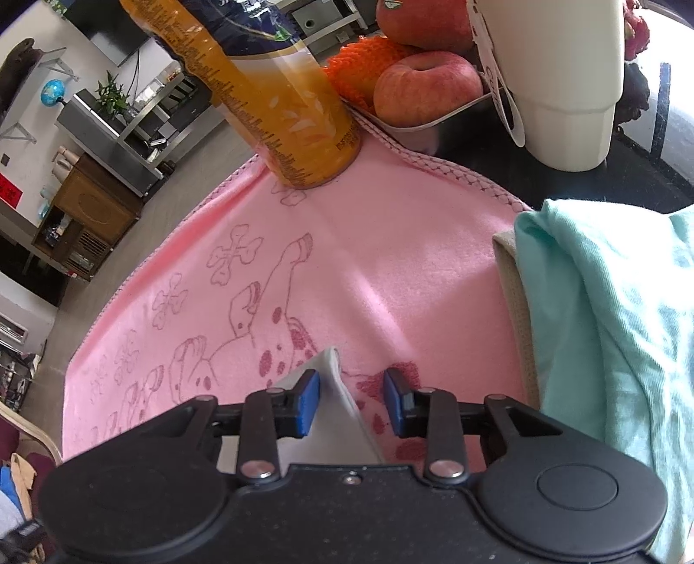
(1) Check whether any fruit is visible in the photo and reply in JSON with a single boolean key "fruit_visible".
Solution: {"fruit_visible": true}
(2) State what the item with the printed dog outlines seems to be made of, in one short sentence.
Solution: It seems to be made of soft fabric.
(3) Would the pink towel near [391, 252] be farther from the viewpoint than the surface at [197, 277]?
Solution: No.
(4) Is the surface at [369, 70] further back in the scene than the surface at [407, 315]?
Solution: Yes.
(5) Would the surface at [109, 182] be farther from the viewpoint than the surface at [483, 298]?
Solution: Yes.
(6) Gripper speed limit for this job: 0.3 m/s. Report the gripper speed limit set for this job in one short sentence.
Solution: The gripper speed limit is 0.3 m/s.
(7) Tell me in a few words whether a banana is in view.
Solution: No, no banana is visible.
